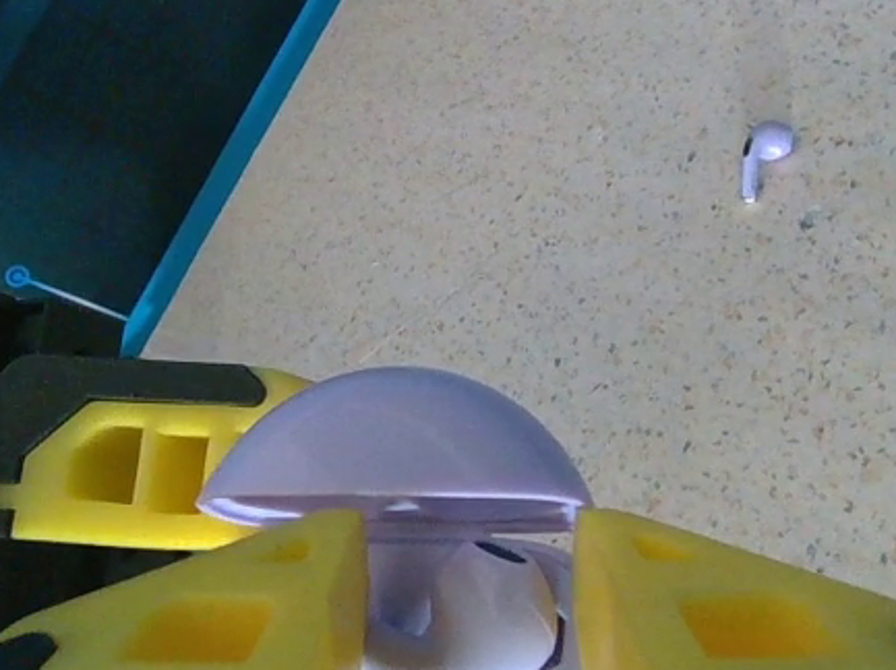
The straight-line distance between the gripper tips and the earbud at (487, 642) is 1.0 cm.
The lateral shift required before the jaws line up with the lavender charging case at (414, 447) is 0.6 cm left.
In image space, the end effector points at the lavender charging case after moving up.
